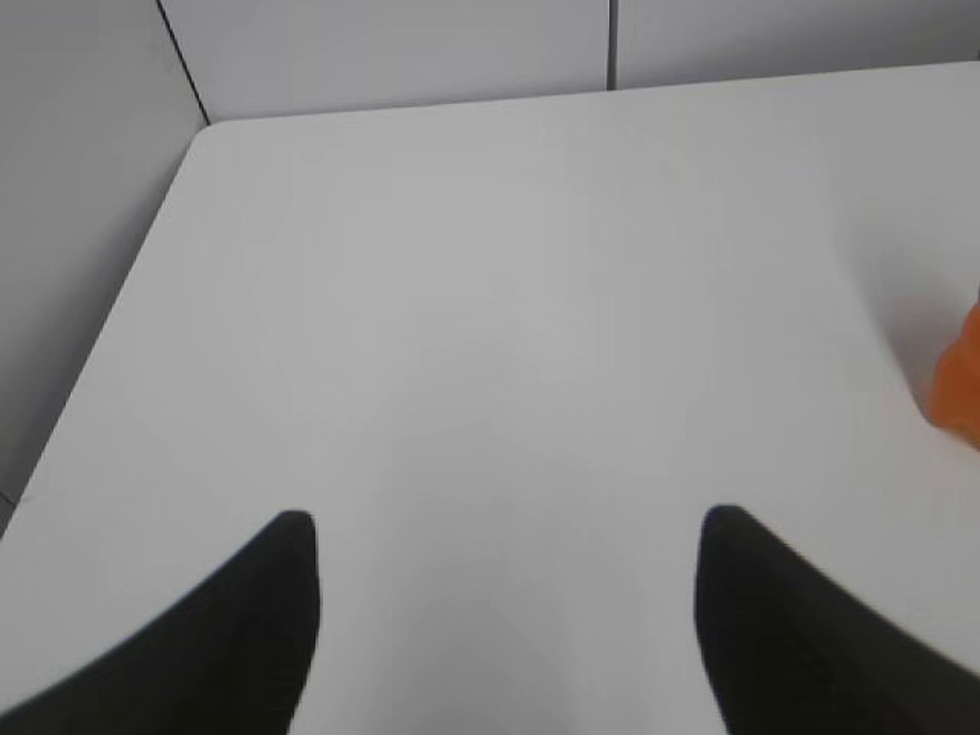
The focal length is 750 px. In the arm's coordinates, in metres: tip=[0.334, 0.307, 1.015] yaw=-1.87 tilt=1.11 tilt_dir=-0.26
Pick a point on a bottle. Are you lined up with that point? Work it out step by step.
Bottle: at (954, 401)
Where the gripper would land if lowered straight down: below the picture
Offset right in the picture ≈ 0.226 m
Offset up in the picture ≈ 0.197 m
Picture right, in the arm's axes = (cos(yaw), sin(yaw)) = (cos(-1.87), sin(-1.87)) = (-0.295, -0.956)
Picture up, in the arm's axes = (-sin(yaw), cos(yaw)) = (0.956, -0.295)
Move = offset right * picture right + offset up * picture up = 0.226 * (-0.295, -0.956) + 0.197 * (0.956, -0.295) = (0.122, -0.274) m
Goal = tip + move = (0.334, 0.307) + (0.122, -0.274) = (0.456, 0.033) m
Distance to move = sqrt(0.122^2 + (-0.274)^2) = 0.300 m
Lined up (within 0.02 m)? 0.300 >= 0.02, so no
